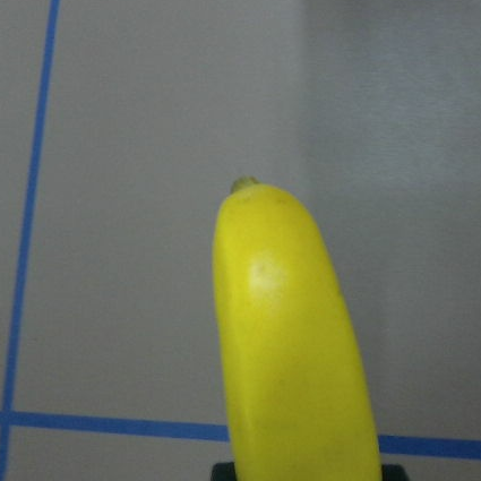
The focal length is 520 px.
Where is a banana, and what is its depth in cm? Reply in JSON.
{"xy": [301, 424], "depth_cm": 12.6}
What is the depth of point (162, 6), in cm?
44.2
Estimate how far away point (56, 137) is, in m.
0.444
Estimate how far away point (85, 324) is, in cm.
39.1
